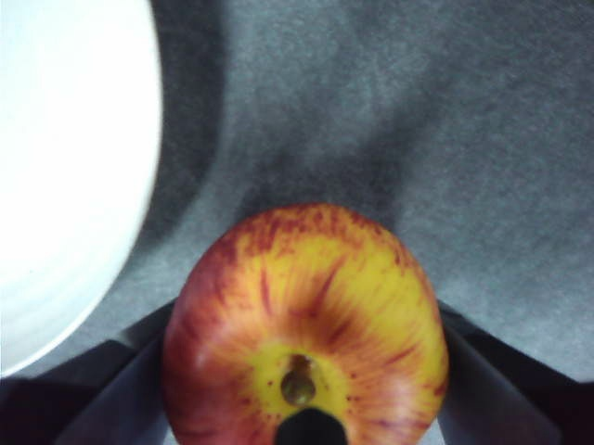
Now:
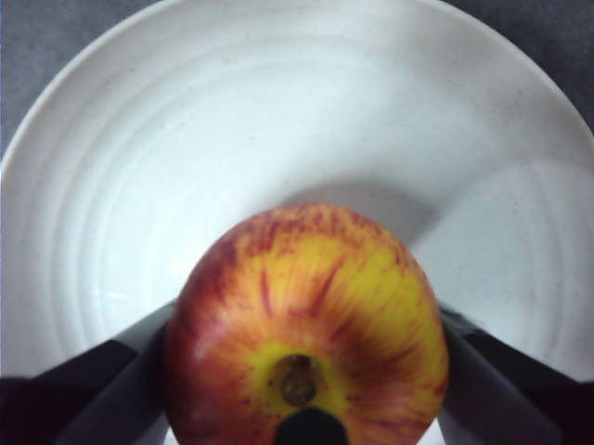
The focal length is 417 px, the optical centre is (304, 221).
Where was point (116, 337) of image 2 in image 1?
on the gripper
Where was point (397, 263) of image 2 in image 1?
moved
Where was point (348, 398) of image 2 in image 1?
moved
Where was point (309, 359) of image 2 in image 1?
moved
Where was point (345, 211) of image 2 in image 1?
moved
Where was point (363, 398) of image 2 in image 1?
moved
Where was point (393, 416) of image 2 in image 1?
moved
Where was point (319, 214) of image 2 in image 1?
moved
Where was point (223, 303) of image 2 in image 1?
moved
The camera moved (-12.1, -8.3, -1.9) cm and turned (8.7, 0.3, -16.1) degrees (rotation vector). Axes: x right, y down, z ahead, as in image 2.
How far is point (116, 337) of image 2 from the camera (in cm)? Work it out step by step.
In image 1: it moves with the camera, so can't triangulate
Depth ~ 9.7 cm
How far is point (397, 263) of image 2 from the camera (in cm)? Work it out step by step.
In image 1: it moved, so can't triangulate
Depth ~ 9.0 cm
